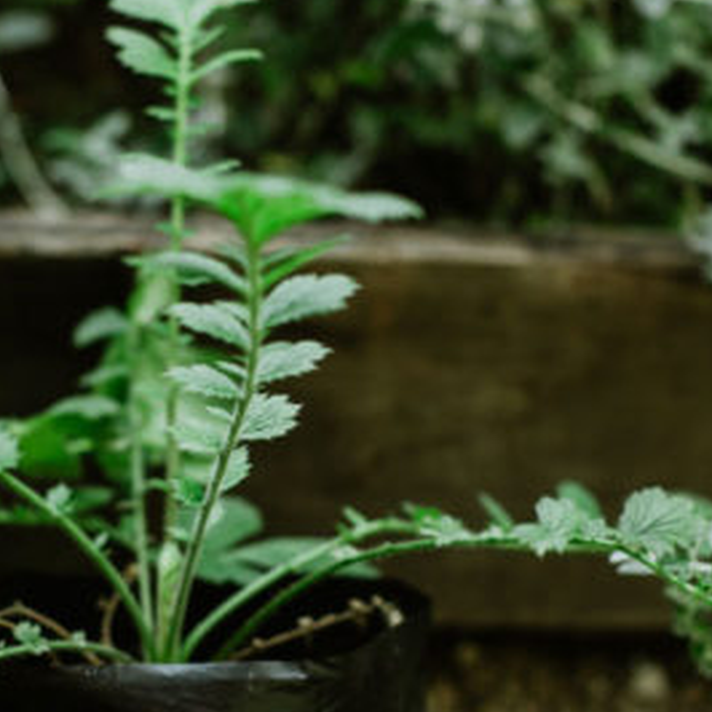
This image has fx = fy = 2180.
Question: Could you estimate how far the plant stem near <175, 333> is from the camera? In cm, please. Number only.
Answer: 70.5

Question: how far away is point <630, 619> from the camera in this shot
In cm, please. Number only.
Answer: 103.6

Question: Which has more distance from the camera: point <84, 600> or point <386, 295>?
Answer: point <386, 295>

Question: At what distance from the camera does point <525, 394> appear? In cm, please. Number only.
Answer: 98.8

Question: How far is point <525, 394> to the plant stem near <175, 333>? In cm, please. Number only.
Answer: 32.4

